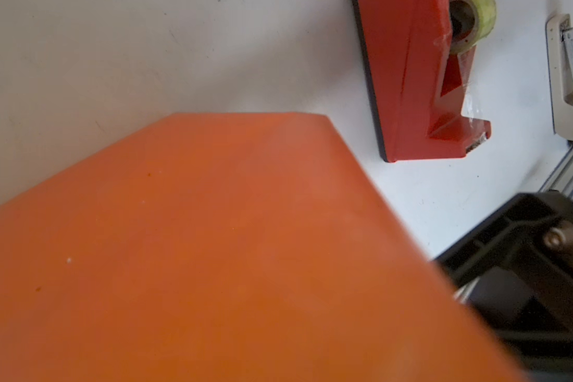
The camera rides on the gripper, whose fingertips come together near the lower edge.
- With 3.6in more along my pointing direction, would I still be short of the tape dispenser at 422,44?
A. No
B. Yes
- B
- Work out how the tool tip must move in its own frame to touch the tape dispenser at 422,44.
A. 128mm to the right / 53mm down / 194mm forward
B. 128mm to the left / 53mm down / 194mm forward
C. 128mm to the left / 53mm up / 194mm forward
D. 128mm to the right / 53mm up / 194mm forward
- D
